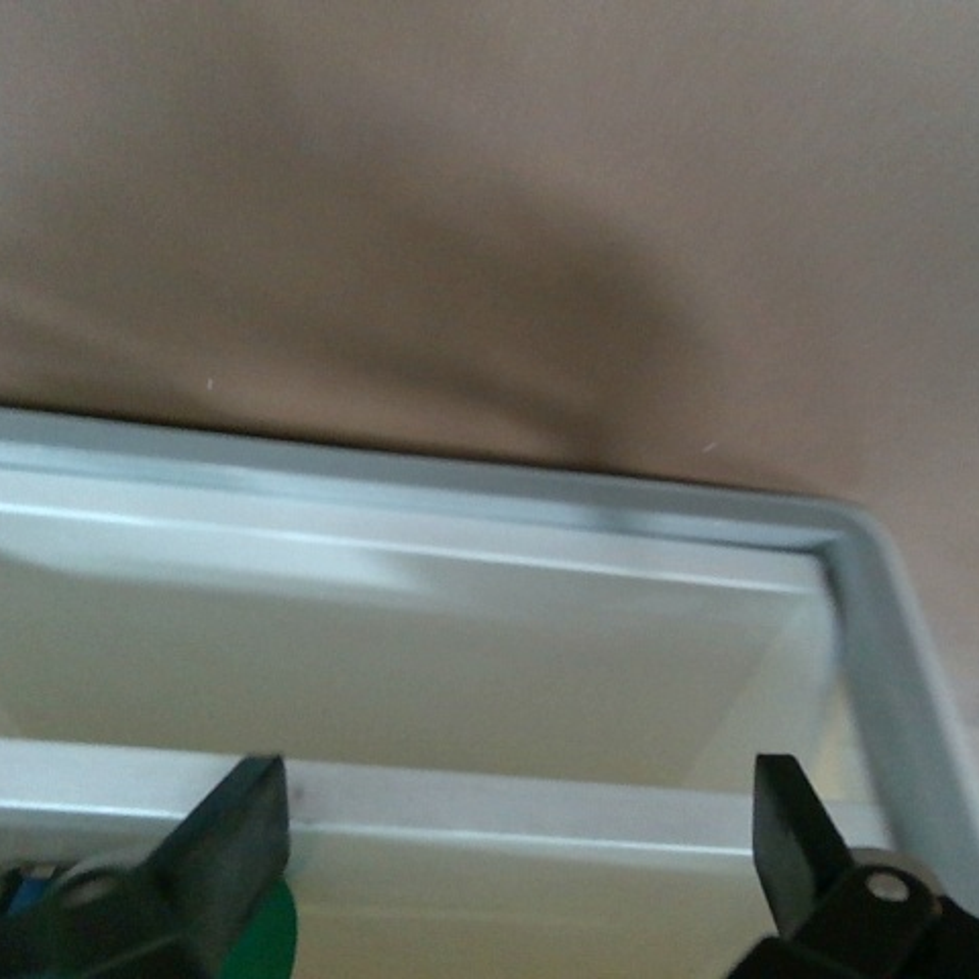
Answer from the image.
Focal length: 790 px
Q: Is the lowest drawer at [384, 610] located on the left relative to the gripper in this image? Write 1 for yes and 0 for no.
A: 1
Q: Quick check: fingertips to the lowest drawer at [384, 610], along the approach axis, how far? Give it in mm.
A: 50
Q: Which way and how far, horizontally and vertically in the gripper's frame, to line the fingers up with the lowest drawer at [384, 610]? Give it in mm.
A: left: 40, then up: 28
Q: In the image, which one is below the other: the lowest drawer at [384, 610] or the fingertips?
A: the fingertips
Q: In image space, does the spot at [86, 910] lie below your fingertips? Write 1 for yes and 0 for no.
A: 1
